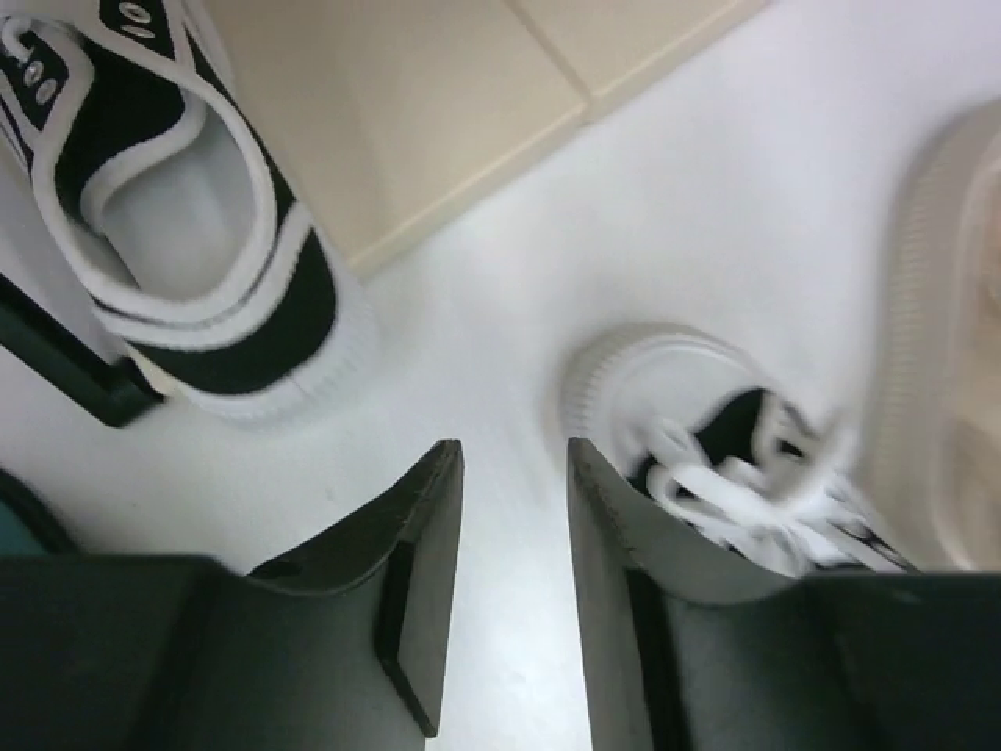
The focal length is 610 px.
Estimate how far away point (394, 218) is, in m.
0.262
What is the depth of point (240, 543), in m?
0.267
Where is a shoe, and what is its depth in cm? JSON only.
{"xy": [199, 257], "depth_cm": 25.0}
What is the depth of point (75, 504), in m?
0.265
